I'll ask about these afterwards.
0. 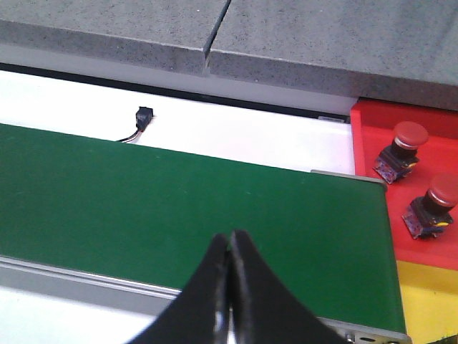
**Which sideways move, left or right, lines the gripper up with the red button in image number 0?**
right

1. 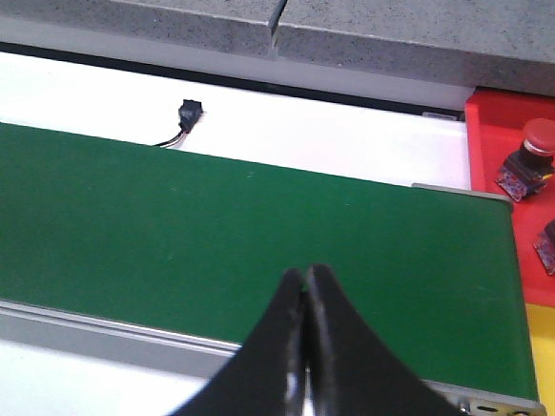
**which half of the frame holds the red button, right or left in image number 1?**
right

